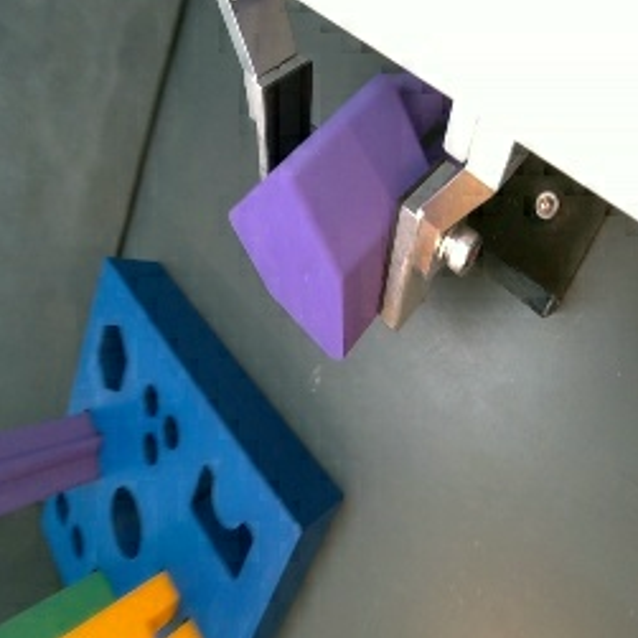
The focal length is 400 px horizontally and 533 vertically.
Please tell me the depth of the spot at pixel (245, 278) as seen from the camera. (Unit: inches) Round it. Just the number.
12

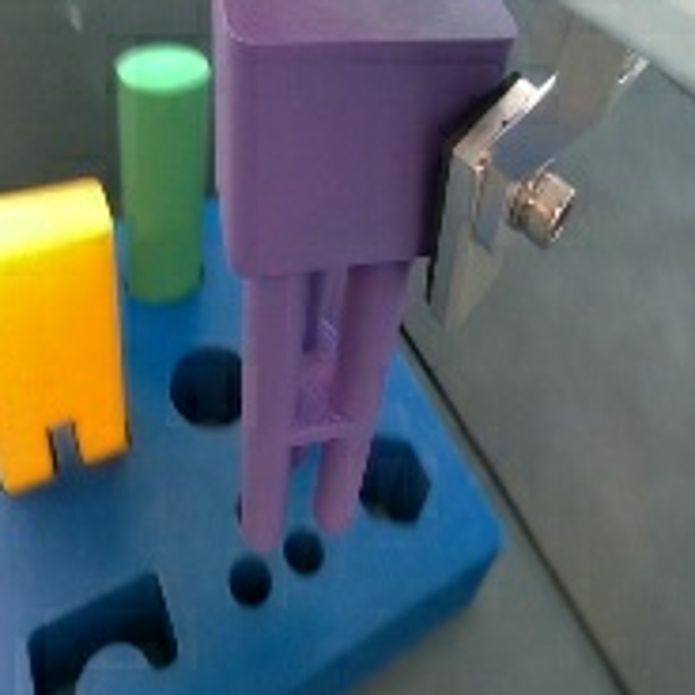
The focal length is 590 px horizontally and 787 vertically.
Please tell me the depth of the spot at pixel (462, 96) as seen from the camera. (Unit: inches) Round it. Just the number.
5

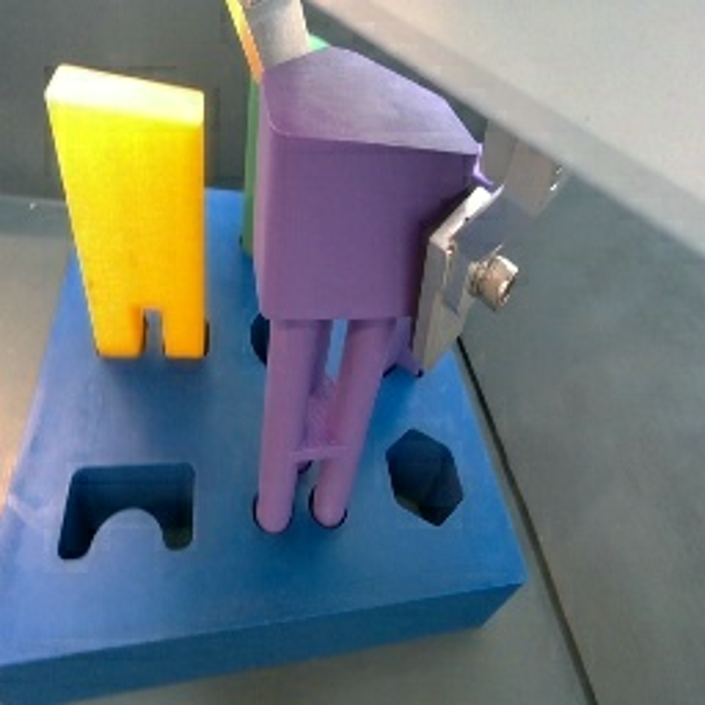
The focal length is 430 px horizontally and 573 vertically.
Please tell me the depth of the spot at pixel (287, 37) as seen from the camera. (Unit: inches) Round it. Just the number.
5

